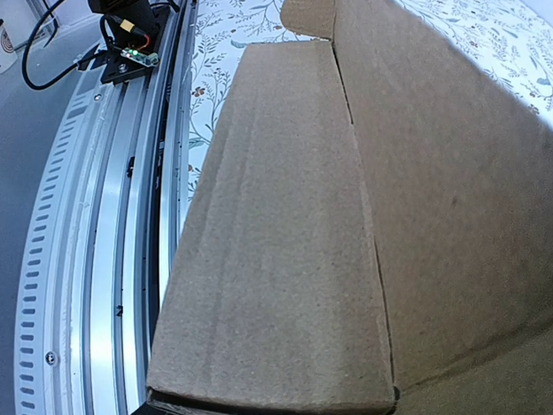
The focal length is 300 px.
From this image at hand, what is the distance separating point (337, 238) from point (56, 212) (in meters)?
0.262

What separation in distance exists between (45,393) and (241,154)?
0.232m

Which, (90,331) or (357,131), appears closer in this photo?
(357,131)

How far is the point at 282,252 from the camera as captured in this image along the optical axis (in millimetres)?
71

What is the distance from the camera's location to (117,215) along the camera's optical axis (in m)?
0.219

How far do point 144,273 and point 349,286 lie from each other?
18.0 centimetres

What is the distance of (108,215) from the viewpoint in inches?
8.65

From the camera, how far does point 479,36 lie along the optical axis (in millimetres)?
322

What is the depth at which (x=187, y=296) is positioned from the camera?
0.204ft

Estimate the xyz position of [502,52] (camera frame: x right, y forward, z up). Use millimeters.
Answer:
(319, 303, 217)

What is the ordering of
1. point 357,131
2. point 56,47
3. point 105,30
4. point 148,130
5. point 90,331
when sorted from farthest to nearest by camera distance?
point 56,47 → point 105,30 → point 148,130 → point 90,331 → point 357,131

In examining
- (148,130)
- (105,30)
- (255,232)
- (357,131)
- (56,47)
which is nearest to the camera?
(255,232)

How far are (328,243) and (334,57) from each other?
0.106 metres

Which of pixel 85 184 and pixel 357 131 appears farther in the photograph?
pixel 85 184

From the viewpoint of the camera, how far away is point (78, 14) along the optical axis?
449 mm

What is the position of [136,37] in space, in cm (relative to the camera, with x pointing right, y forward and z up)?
(-18.0, 31.8, 21.8)

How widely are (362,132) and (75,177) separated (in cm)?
26.1

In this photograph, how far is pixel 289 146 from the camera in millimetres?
93

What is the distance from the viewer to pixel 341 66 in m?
0.125

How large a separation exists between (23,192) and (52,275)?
11.9 cm

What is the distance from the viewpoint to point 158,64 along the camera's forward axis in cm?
31.5

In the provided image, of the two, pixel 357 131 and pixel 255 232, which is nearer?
pixel 255 232

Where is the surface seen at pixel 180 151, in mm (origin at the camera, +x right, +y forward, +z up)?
(-82, 247, 48)
